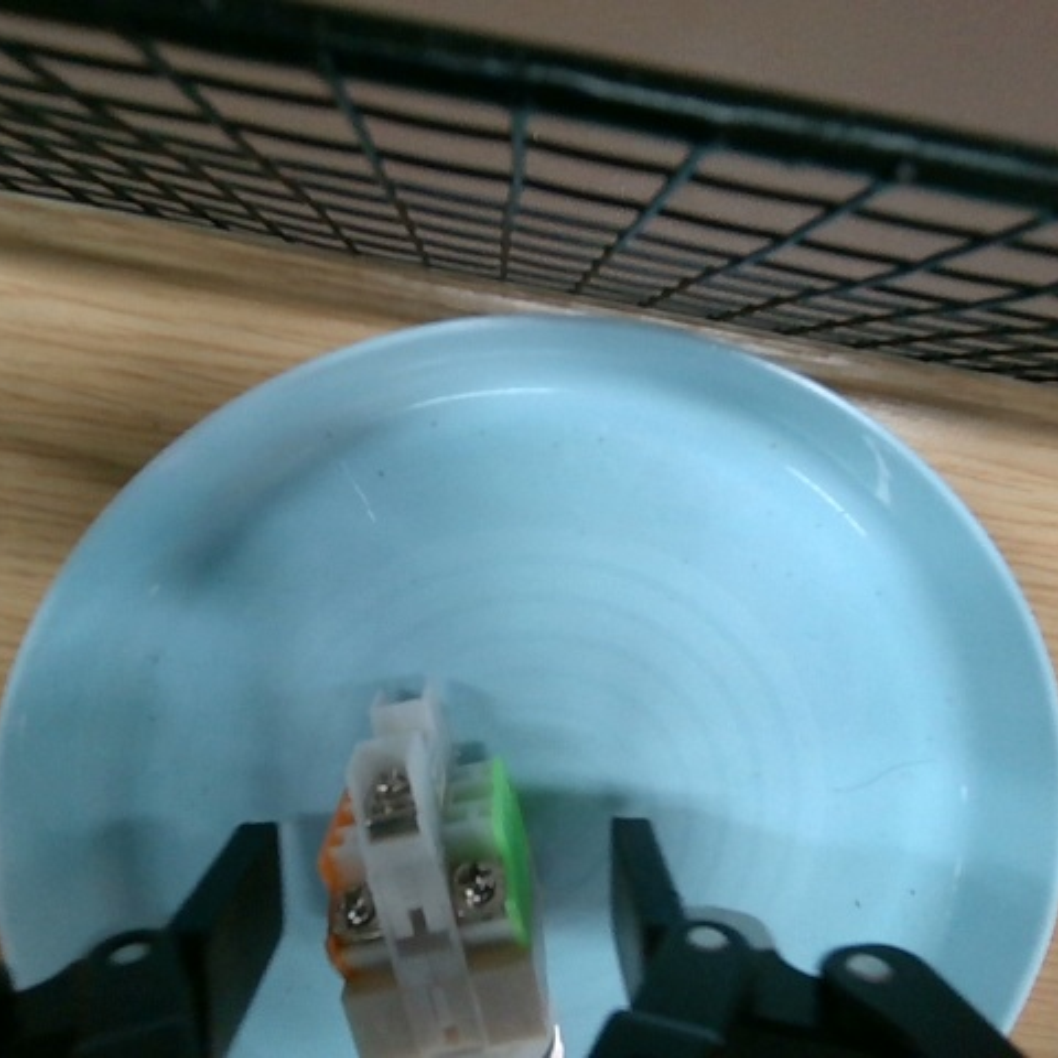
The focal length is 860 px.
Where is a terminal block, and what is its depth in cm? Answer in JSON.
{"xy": [428, 882], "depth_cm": 12.4}
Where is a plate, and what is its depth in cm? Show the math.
Position in the image: (715, 574)
Edge pixels: (7, 686), (1056, 686)
Span in the image = 1056 - 7 = 1049 px
Real span: about 17.6 cm
Distance = focal length * real span / span in the image = 860 * 17.6 / 1049 = 14.4 cm
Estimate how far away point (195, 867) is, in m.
0.160
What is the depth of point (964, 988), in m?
0.159
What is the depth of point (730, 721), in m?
0.160
